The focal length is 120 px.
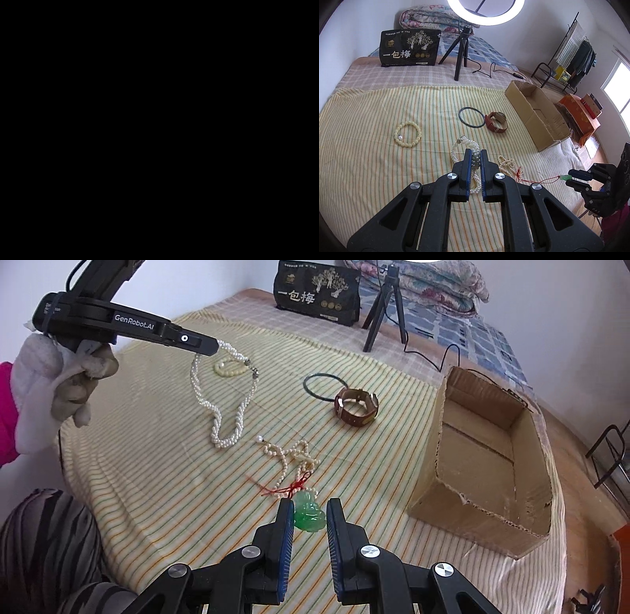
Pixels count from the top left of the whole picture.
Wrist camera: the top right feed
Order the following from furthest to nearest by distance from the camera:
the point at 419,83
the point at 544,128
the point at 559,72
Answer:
the point at 559,72
the point at 419,83
the point at 544,128

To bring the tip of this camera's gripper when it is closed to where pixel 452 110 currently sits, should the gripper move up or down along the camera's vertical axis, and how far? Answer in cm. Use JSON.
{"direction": "up", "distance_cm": 6.4}

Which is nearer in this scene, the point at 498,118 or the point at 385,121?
the point at 385,121

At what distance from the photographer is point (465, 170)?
0.08 meters

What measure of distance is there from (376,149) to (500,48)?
190.6 centimetres

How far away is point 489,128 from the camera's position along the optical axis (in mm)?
291

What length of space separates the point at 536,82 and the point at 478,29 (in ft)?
4.16

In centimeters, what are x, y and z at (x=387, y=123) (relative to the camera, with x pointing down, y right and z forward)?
(0.2, -18.6, 20.6)

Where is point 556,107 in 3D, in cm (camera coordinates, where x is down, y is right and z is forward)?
(-21.5, 118.9, 143.7)

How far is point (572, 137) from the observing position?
1121 millimetres

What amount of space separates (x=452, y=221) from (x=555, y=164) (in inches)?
12.64

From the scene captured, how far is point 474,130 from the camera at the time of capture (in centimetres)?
27.4

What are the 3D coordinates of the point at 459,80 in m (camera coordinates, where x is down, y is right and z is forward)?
(-0.147, -0.054, 0.402)

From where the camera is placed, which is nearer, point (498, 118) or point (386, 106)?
point (386, 106)

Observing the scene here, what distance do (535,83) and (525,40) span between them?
2.475 ft

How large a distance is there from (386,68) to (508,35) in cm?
171.8

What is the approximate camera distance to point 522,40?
1.45m

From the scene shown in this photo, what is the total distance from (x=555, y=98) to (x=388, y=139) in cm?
220.8

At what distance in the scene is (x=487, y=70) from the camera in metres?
0.53

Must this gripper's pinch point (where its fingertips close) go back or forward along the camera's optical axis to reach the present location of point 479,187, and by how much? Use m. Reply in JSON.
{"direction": "forward", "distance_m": 0.063}

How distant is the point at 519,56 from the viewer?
1.72 metres

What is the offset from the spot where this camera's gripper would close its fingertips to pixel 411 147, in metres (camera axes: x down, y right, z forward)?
(0.012, -0.119, 0.070)

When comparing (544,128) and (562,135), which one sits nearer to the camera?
(544,128)

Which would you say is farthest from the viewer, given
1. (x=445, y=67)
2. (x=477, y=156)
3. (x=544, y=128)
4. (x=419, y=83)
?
(x=445, y=67)

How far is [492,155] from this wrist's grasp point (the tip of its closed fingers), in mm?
130

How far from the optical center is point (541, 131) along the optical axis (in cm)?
28.6

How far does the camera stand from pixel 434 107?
0.916 ft
